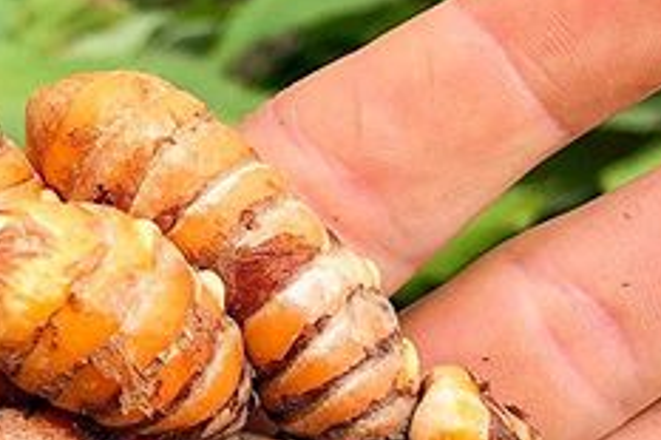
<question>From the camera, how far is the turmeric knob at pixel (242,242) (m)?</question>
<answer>0.283 m.</answer>
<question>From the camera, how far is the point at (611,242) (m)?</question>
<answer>0.341 m.</answer>
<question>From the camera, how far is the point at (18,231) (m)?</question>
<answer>0.270 m.</answer>
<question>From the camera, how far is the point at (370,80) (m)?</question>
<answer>0.338 m.</answer>
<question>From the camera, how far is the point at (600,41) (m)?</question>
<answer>0.329 m.</answer>
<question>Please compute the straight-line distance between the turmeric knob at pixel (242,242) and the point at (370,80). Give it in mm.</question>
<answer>64 mm.</answer>
